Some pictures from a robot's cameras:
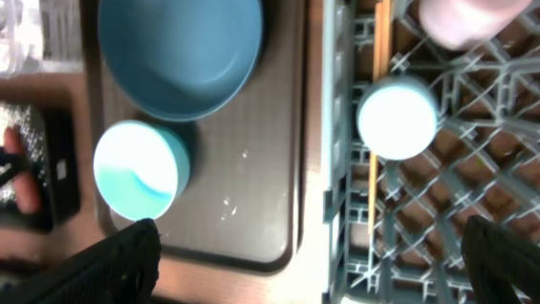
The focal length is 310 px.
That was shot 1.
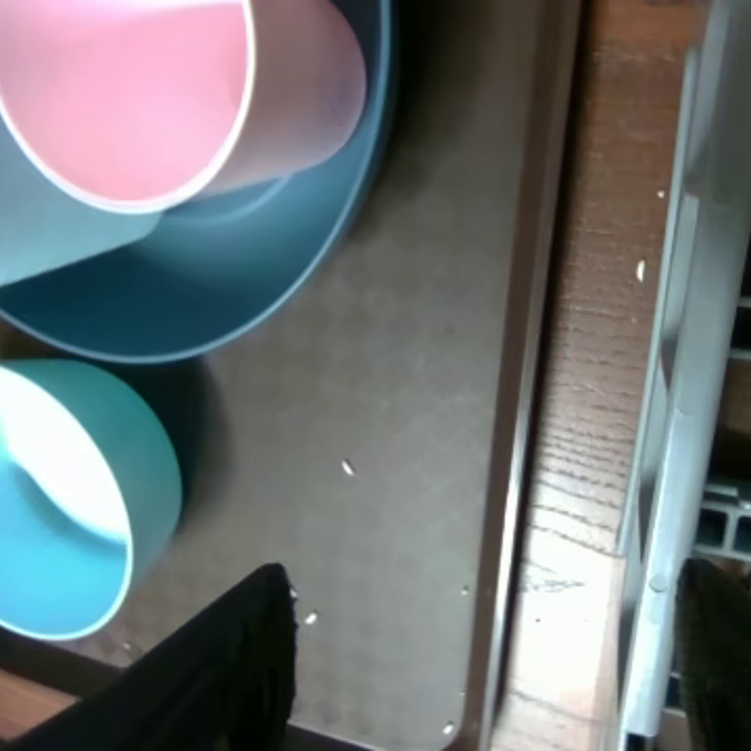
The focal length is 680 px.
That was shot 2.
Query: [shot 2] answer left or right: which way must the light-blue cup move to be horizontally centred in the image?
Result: right
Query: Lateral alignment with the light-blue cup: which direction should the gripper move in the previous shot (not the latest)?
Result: right
